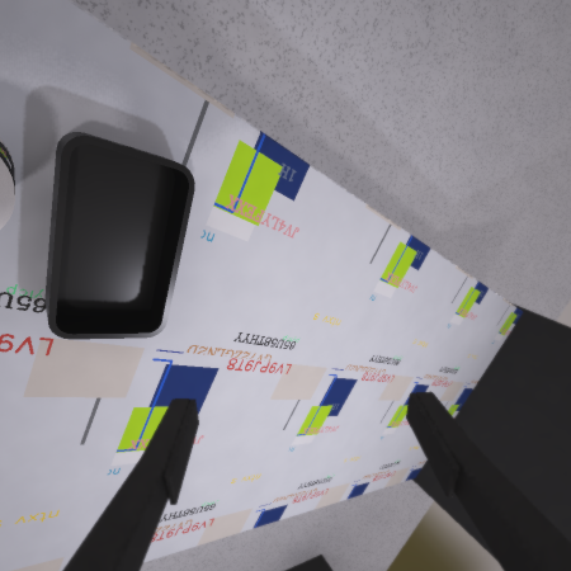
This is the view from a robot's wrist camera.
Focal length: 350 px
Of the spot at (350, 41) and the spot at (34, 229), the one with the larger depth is the spot at (350, 41).
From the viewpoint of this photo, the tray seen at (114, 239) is 0.31 m away.
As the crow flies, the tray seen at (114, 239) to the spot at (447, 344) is 0.77 m.
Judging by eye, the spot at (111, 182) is 0.30 m from the camera.
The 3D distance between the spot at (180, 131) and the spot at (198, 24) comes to 0.71 m.
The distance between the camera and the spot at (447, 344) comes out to 0.83 m.
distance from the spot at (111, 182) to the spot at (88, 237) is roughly 0.05 m
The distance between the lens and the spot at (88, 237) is 0.30 m.
